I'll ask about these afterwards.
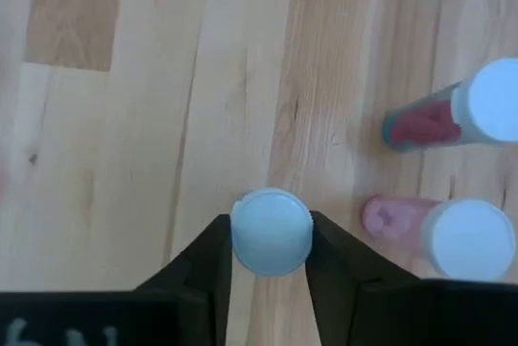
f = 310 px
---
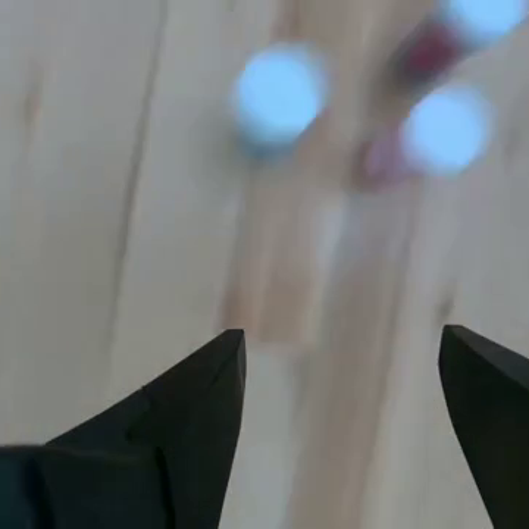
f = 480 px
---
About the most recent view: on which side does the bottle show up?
Right

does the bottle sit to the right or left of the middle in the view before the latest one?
Right

